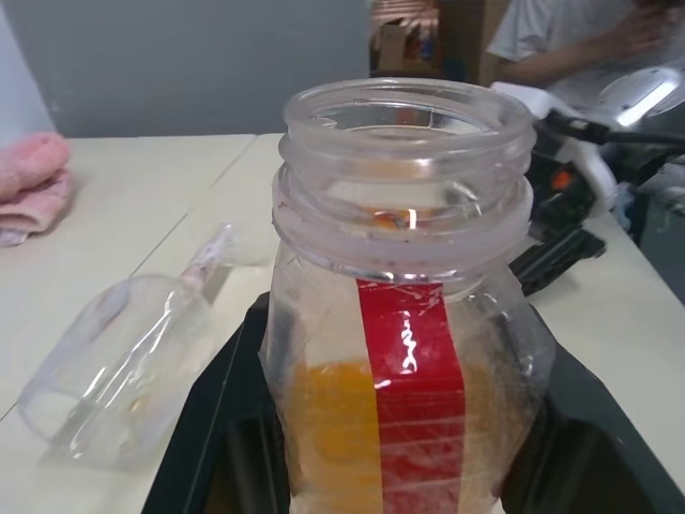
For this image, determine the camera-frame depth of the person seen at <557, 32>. around 37 in
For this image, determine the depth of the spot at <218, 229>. around 15 in
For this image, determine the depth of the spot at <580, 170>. around 10 in
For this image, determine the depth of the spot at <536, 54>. around 37 in
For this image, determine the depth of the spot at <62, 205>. around 18 in
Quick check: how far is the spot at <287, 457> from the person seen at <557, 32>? around 44 in
